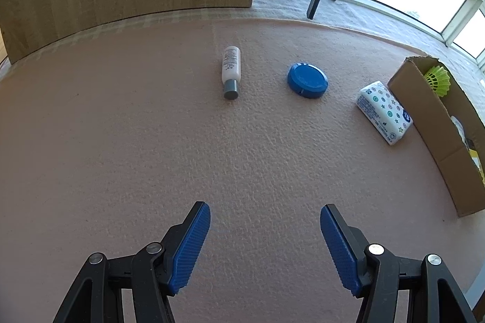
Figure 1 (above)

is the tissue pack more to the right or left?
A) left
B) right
B
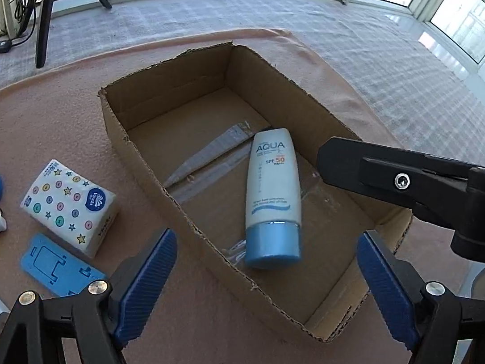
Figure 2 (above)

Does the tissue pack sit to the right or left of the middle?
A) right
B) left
B
